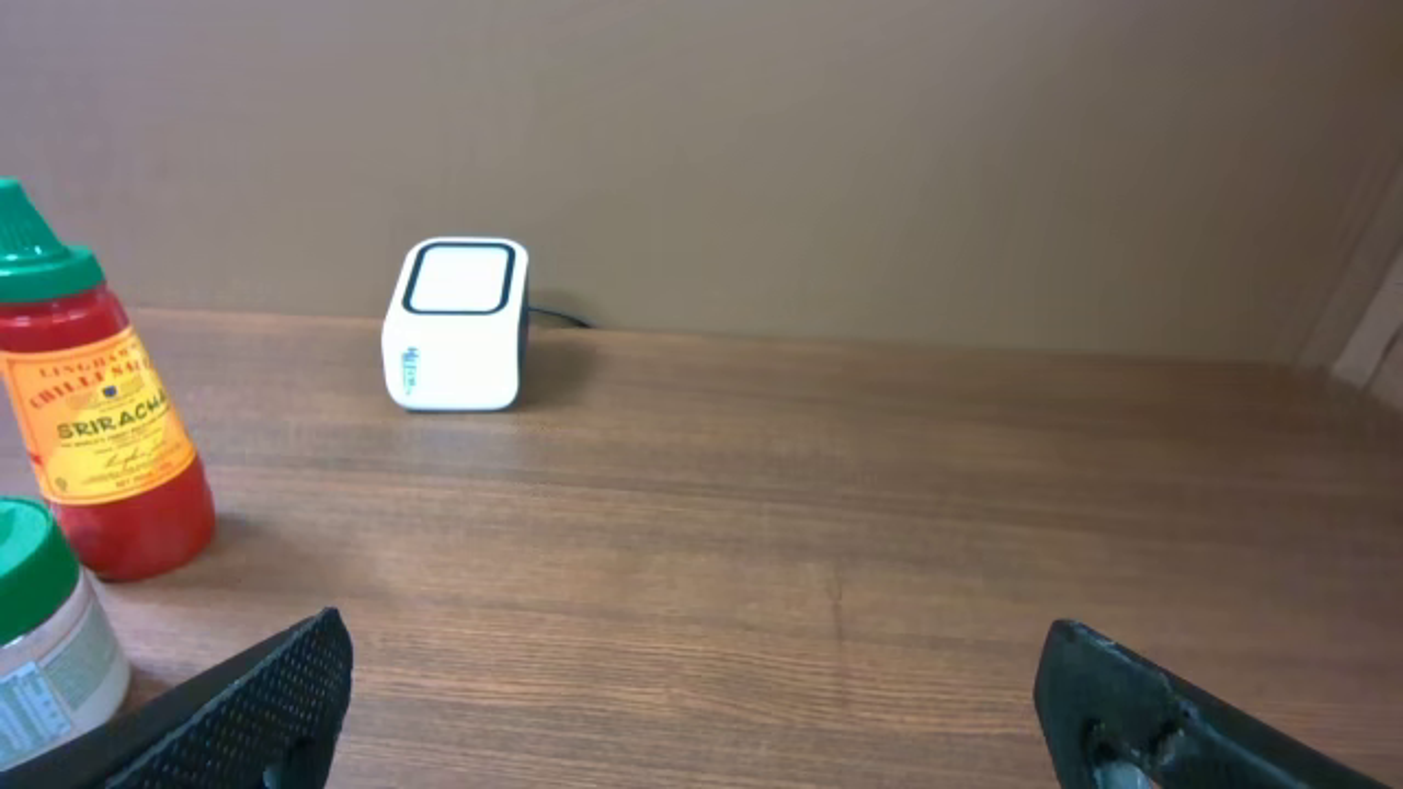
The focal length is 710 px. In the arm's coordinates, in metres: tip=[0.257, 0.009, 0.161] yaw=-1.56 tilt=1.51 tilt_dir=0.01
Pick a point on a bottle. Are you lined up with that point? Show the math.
Bottle: at (115, 459)
Where the gripper would land if lowered straight down: below the image
Error right in the image: about -0.252 m
Error up in the image: about 0.190 m
Image right, in the arm's axes = (cos(yaw), sin(yaw)) = (cos(-1.56), sin(-1.56)) = (0.011, -1.000)
Image up, in the arm's axes = (-sin(yaw), cos(yaw)) = (1.000, 0.011)
Move = error right * image right + error up * image up = -0.252 * (0.011, -1.000) + 0.190 * (1.000, 0.011) = (0.187, 0.254) m
Goal = tip + move = (0.257, 0.009) + (0.187, 0.254) = (0.444, 0.263) m
Distance to move = sqrt(0.187^2 + 0.254^2) = 0.315 m
Lined up (within 0.02 m)? 0.315 >= 0.02, so no
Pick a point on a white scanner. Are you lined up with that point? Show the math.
White scanner: at (454, 318)
Where the gripper would land if lowered straight down: below the image
Error right in the image: about -0.160 m
Error up in the image: about 0.377 m
Image right, in the arm's axes = (cos(yaw), sin(yaw)) = (cos(-1.56), sin(-1.56)) = (0.011, -1.000)
Image up, in the arm's axes = (-sin(yaw), cos(yaw)) = (1.000, 0.011)
Move = error right * image right + error up * image up = -0.160 * (0.011, -1.000) + 0.377 * (1.000, 0.011) = (0.375, 0.164) m
Goal = tip + move = (0.257, 0.009) + (0.375, 0.164) = (0.632, 0.173) m
Distance to move = sqrt(0.375^2 + 0.164^2) = 0.409 m
Lined up (within 0.02 m)? 0.409 >= 0.02, so no
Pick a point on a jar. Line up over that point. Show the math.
Jar: at (66, 669)
Where the gripper would land if lowered straight down: below the image
Error right in the image: about -0.209 m
Error up in the image: about 0.098 m
Image right, in the arm's axes = (cos(yaw), sin(yaw)) = (cos(-1.56), sin(-1.56)) = (0.011, -1.000)
Image up, in the arm's axes = (-sin(yaw), cos(yaw)) = (1.000, 0.011)
Move = error right * image right + error up * image up = -0.209 * (0.011, -1.000) + 0.098 * (1.000, 0.011) = (0.096, 0.210) m
Goal = tip + move = (0.257, 0.009) + (0.096, 0.210) = (0.353, 0.219) m
Distance to move = sqrt(0.096^2 + 0.210^2) = 0.231 m
Lined up before the move (within 0.02 m)? 0.231 >= 0.02, so no
